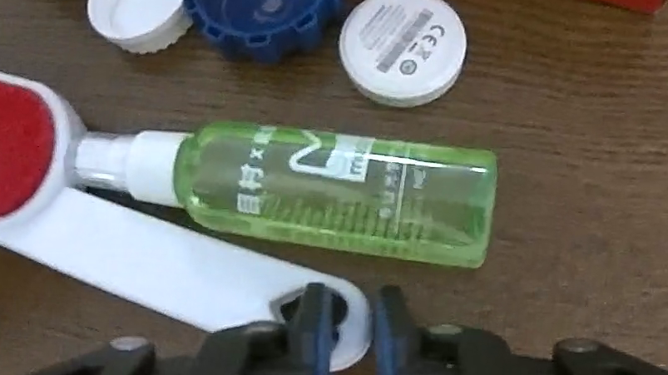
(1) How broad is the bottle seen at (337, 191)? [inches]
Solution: Approximately 1.2 in.
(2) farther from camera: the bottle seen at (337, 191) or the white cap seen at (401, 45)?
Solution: It's the white cap.
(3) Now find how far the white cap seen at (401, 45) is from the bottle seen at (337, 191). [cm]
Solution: Around 6.0 cm, point to point.
